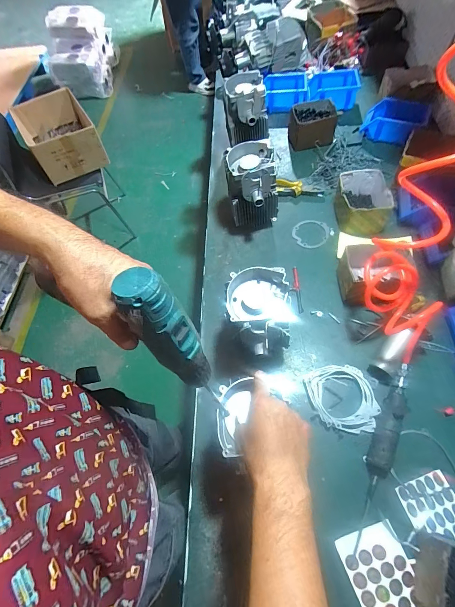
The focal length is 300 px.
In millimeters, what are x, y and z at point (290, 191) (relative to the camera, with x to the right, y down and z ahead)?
(194, -343, 919)

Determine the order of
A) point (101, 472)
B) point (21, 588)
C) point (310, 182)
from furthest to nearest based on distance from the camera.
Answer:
point (310, 182), point (101, 472), point (21, 588)

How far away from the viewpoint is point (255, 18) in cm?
126.6

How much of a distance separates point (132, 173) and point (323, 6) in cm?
140.6

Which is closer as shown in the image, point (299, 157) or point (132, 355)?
point (299, 157)

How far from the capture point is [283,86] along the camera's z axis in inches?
44.76

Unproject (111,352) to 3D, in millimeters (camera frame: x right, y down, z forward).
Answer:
(-612, 258, 1577)

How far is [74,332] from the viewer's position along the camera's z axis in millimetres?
1623

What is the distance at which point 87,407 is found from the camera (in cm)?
33.2

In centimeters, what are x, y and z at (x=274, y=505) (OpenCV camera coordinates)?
(4.7, 20.4, 30.2)

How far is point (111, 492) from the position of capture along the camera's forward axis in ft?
0.972

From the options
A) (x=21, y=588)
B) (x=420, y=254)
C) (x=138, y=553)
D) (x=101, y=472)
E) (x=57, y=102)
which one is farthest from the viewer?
(x=57, y=102)

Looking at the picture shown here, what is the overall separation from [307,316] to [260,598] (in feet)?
1.857

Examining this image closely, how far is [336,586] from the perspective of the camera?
507 millimetres

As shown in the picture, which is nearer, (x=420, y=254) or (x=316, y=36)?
(x=420, y=254)

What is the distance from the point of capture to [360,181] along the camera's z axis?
0.835m

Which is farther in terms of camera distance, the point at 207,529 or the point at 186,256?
the point at 186,256

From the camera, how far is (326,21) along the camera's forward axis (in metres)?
1.162

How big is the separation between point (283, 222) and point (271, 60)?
0.771 m

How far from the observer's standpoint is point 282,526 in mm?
287

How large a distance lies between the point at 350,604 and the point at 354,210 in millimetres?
785

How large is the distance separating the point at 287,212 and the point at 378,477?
70.1cm

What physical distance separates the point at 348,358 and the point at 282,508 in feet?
1.480
